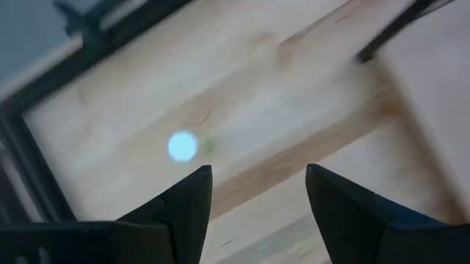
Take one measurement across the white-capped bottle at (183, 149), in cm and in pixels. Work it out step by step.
Real size ≈ 2.7 cm
Endpoints: (183, 130), (183, 161)
Size in pixels = 161 - 130 = 31 px
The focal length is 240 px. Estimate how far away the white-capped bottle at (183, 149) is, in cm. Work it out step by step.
Distance from the camera = focal length × real size / size in pixels = 240 × 2.7 / 31 = 20.9 cm
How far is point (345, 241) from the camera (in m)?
0.075
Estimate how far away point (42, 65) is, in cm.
27.7
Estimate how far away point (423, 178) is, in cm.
23.9
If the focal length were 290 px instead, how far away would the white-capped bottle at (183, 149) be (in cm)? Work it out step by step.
Distance from the camera = focal length × real size / size in pixels = 290 × 2.7 / 31 = 25.3 cm
